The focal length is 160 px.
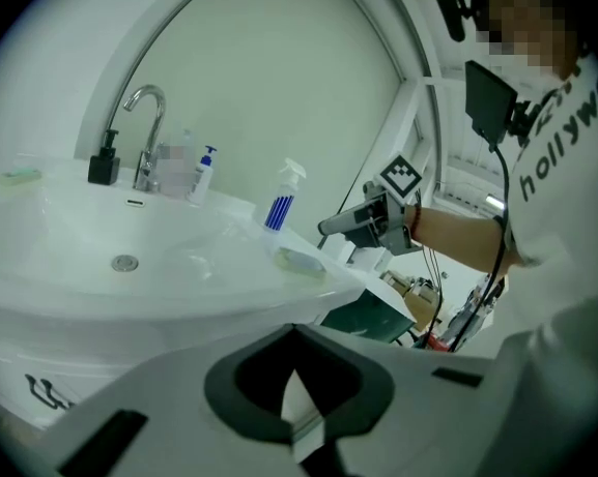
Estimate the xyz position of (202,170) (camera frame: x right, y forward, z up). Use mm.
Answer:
(-269, 383, 196)

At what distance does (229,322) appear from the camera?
0.419 feet

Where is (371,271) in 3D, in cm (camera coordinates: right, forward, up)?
(101.8, 205.5, -45.7)

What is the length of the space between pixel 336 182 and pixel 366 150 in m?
0.433

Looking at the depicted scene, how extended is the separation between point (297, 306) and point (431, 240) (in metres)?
0.241

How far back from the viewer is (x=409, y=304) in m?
1.884

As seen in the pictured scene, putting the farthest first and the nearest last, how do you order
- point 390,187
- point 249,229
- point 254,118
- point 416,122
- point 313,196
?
point 416,122, point 313,196, point 254,118, point 249,229, point 390,187

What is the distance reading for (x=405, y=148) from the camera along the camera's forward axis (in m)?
1.573

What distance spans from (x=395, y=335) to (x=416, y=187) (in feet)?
2.965

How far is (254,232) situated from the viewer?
0.450 metres

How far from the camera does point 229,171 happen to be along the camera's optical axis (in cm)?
67.6

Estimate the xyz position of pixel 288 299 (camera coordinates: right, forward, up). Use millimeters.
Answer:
(-12, 181, -74)

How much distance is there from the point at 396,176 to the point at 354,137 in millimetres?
1110

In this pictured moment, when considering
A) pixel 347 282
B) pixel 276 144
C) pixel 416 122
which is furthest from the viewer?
pixel 416 122

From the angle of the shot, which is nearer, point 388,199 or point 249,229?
point 388,199

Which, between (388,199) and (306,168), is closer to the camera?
(388,199)

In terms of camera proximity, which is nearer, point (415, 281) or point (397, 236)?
point (397, 236)

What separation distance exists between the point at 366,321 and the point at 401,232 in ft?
2.450

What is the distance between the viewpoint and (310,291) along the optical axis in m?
0.225

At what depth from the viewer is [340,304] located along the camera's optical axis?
0.307 m

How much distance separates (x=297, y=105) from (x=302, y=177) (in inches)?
21.01

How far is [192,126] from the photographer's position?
483mm

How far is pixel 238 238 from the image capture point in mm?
346
